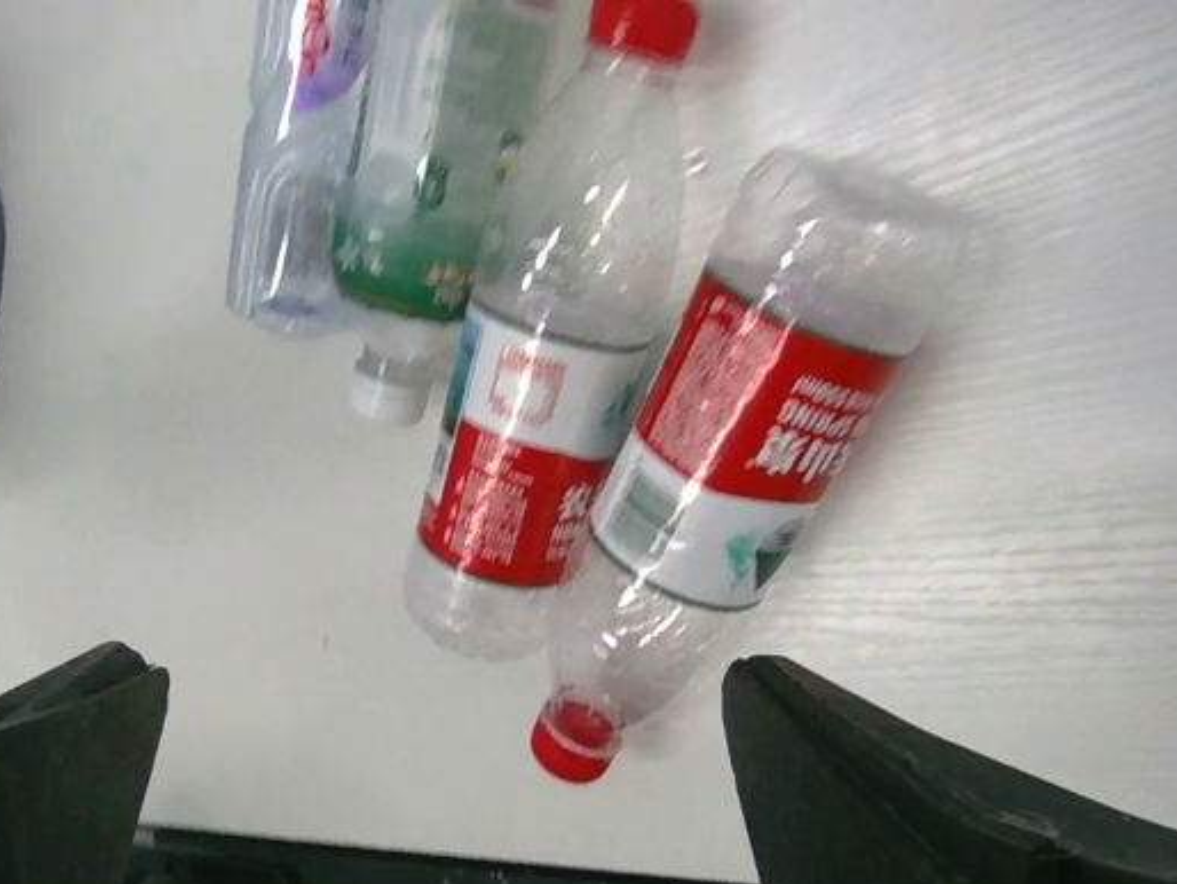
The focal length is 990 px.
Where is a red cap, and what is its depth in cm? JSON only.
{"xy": [573, 733], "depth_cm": 36.1}
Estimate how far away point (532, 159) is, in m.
0.319
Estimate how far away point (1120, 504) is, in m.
0.279
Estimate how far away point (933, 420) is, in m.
0.303
